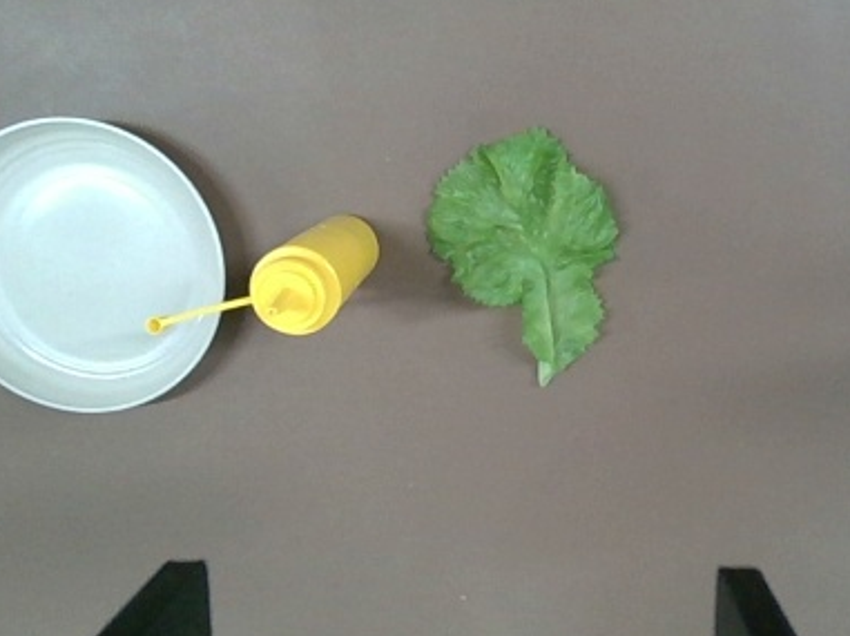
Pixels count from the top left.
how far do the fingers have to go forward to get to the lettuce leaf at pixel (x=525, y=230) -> 16.2 inches
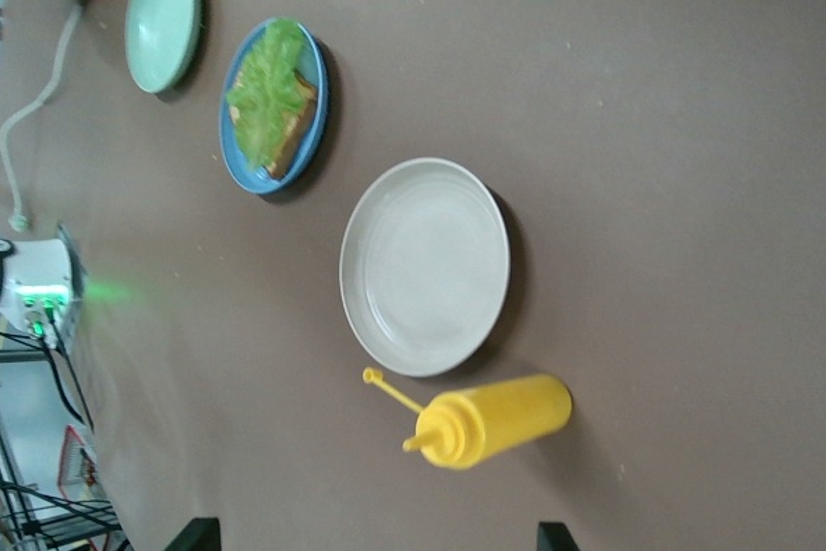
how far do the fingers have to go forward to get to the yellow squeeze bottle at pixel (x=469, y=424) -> 6.2 inches
